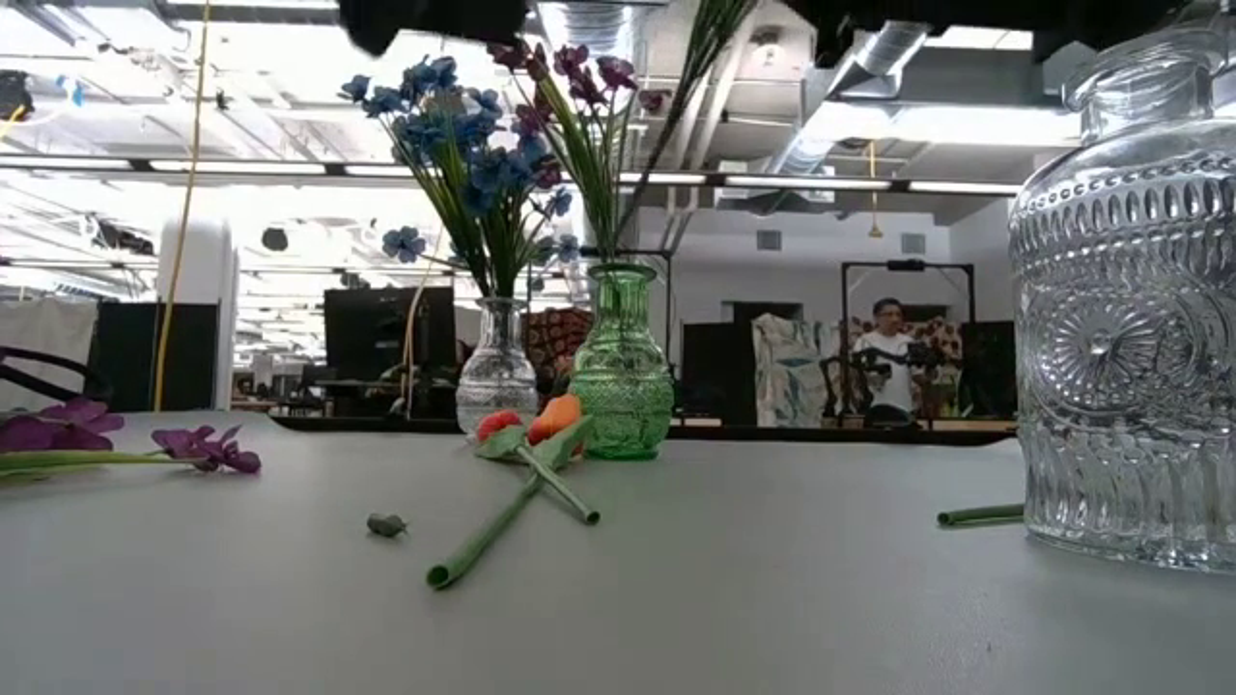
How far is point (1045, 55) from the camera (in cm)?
40.3
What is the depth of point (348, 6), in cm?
35.4
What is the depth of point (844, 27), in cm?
46.1
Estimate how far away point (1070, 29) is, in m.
0.379
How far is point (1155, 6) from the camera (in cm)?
37.6
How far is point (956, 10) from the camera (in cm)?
39.6
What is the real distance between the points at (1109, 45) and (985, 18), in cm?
9.1
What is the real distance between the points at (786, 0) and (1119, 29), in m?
0.209
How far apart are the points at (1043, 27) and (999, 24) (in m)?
0.027
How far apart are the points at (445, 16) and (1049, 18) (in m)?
0.368
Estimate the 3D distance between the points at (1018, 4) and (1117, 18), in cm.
6.4
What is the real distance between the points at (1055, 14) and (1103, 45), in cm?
5.5
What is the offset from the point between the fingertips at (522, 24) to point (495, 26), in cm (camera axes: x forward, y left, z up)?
0.9, 1.6, 0.4
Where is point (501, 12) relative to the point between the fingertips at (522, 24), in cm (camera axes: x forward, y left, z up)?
-1.7, 0.8, -0.3
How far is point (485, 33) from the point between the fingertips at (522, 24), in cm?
2.2
